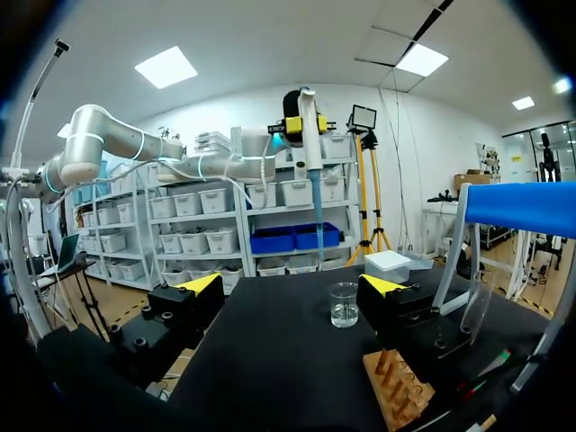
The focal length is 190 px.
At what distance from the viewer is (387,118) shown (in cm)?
228.6

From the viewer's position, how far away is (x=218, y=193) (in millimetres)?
1776

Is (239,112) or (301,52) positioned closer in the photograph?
(301,52)

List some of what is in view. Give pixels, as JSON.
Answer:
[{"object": "rack", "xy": [400, 382]}, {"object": "clear test tube", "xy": [477, 310]}]

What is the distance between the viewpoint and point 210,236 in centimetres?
176.7

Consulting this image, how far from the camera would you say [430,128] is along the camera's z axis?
231.3cm

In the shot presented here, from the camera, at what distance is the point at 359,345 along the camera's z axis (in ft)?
0.856

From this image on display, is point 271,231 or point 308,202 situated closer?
point 308,202

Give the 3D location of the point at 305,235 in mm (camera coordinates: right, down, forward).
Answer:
(130, 234, 1751)

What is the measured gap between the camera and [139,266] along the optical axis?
2.023 metres

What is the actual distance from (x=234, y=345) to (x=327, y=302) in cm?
25.2

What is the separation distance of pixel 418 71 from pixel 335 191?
2174 mm

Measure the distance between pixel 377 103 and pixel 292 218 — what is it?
2.084 metres

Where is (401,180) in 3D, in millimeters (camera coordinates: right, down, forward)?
(1551, -416, 2331)

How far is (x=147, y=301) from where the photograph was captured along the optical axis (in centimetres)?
161.2

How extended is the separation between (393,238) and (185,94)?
355.4cm

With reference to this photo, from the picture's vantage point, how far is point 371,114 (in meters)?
1.546

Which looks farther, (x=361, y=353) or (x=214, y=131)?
(x=214, y=131)
